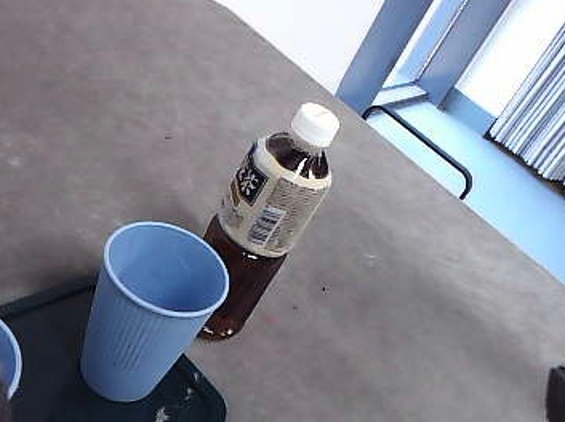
> Should a gripper that must stay clear of the blue cup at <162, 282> avoid moving left from the bottle at <276, 192>, as seen by the camera?
yes
> Compared with the right side of the image, does the left side show more or less of the blue cup?
more
> Working up from the photo's lower edge, would the bottle at <276, 192> be met sooner than the blue cup?
no
